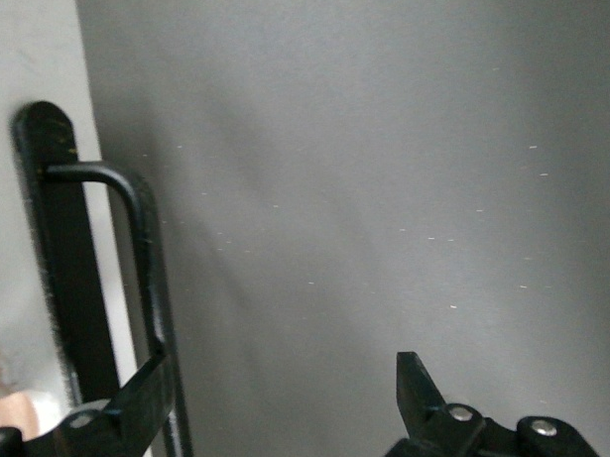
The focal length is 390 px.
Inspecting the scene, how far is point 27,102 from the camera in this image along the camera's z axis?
5.44 inches

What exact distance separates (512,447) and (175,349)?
5.02 inches

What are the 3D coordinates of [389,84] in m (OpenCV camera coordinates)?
(0.060, -0.102, 0.272)

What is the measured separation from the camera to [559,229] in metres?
0.293

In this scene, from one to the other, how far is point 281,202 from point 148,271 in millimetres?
155

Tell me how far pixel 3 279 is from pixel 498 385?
0.350m

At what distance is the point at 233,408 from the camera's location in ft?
1.084

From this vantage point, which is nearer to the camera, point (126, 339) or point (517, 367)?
point (126, 339)

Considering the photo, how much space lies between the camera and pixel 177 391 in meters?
0.167

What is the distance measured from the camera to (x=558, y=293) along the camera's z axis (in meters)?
0.304

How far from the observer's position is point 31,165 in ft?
0.442

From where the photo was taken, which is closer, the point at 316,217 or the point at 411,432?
the point at 411,432

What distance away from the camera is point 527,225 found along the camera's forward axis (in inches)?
11.52

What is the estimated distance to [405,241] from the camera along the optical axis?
0.973ft

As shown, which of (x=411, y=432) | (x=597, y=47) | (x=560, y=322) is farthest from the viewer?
(x=560, y=322)

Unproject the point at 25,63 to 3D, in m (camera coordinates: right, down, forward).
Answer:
(-0.100, -0.059, 0.138)

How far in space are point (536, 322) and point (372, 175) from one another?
184 mm
